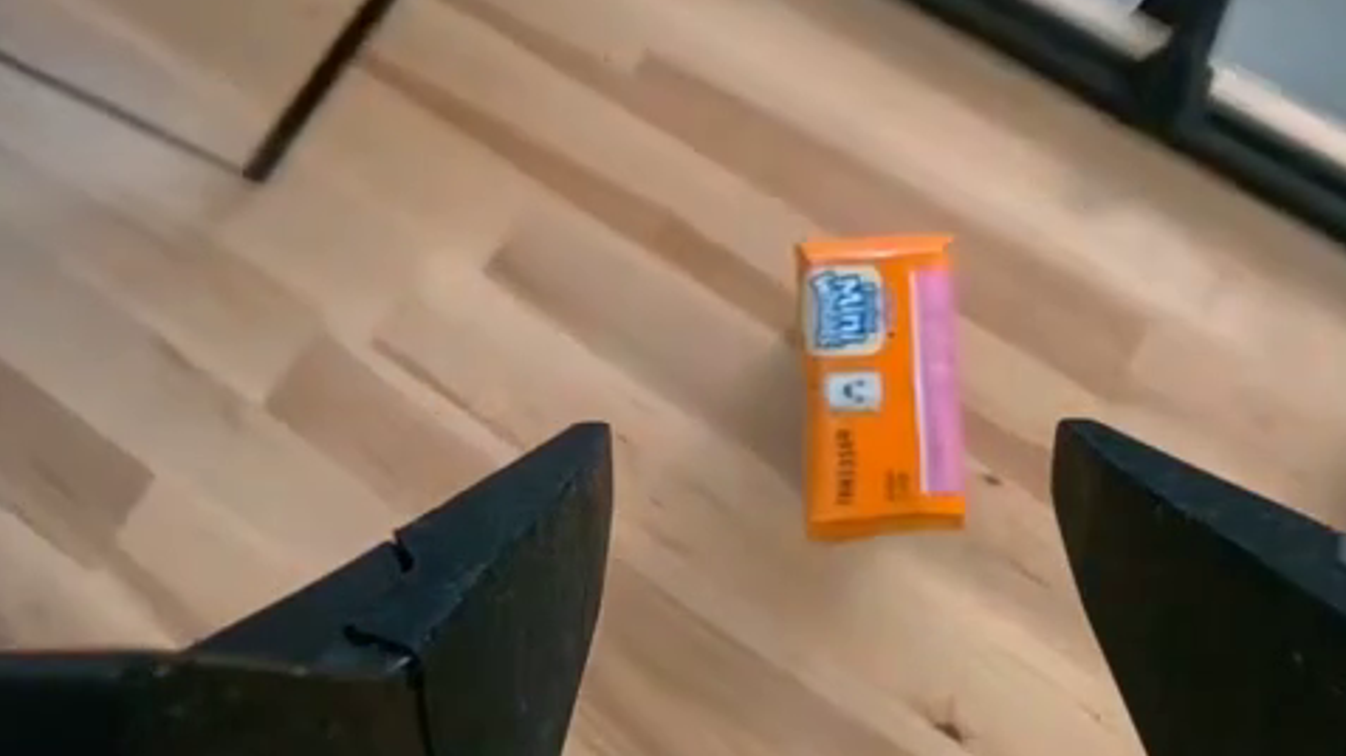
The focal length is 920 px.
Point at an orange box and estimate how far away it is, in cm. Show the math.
Location: (881, 359)
Edges: (871, 237), (887, 530)
Apparent size = sqrt((887 - 871)^2 + (530 - 237)^2) = 293 px
Physical size ≈ 7.2 cm
Distance = focal length * physical size / apparent size = 920 * 7.2 / 293 = 22.6 cm
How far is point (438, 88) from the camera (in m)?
0.383
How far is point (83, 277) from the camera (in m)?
0.377
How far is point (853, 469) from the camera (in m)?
0.222
